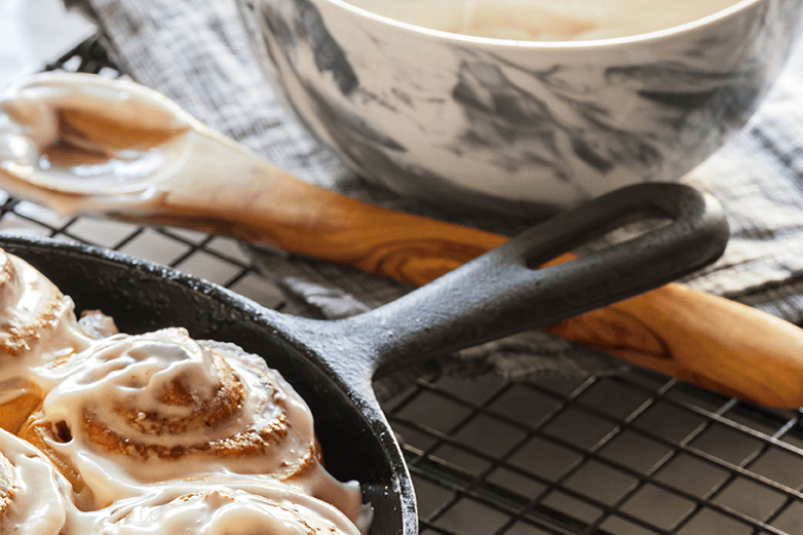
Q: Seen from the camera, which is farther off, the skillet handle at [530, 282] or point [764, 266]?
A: point [764, 266]
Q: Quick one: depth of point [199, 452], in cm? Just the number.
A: 61
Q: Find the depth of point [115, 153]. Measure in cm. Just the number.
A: 83
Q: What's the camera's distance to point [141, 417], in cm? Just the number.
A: 61
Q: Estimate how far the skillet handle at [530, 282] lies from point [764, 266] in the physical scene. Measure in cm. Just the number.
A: 16
